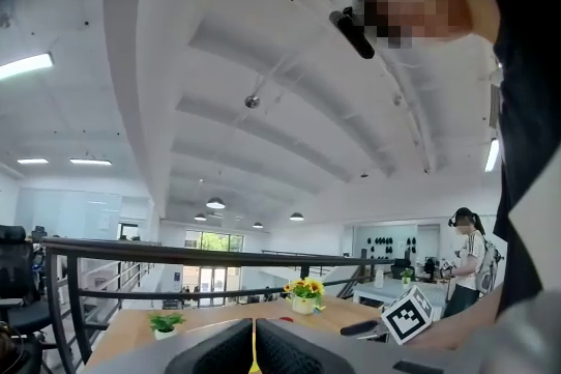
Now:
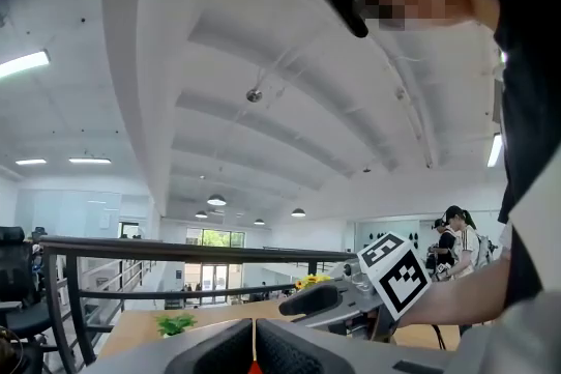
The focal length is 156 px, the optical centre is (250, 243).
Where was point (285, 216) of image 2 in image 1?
[283, 219]
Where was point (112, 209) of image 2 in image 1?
[112, 210]
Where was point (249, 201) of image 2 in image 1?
[248, 204]
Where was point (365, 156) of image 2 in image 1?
[363, 162]
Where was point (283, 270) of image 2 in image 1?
[281, 274]
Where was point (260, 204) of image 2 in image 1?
[259, 208]
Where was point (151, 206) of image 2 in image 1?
[151, 208]
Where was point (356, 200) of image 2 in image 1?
[354, 205]
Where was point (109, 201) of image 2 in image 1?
[109, 202]
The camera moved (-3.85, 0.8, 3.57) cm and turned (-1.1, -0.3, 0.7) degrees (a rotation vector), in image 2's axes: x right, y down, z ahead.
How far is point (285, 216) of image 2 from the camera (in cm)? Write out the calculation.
Same point in image 1: (283, 219)
Lens distortion: small
Without the rotation = (283, 219) rotated by (1.1, 0.3, -0.7) degrees = (284, 215)
Parallax in x = 284 − 285 = -1 px, too small to triangulate
Estimated depth ≈ 681.2 cm
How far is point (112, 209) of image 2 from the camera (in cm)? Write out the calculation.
Same point in image 1: (112, 210)
Lens distortion: too large to triangulate
Estimated depth ≈ 373.6 cm
